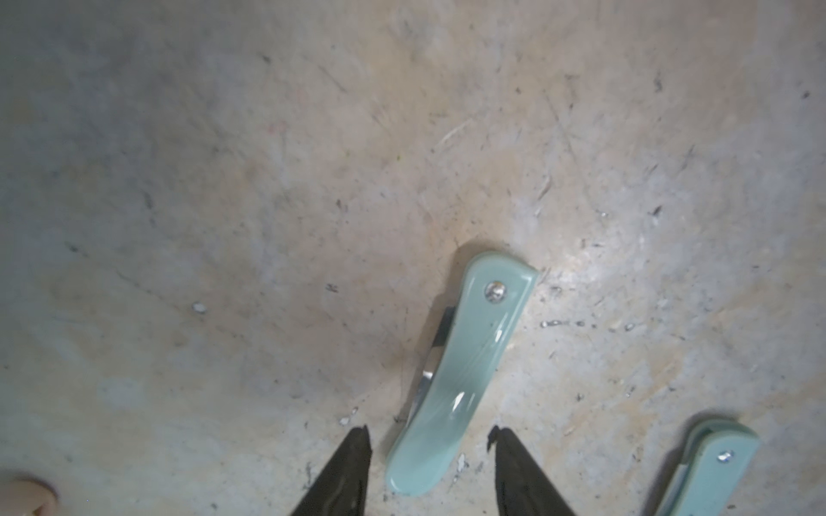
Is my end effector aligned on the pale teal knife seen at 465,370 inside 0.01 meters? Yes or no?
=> No.
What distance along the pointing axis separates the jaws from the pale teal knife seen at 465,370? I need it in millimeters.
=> 14 millimeters.
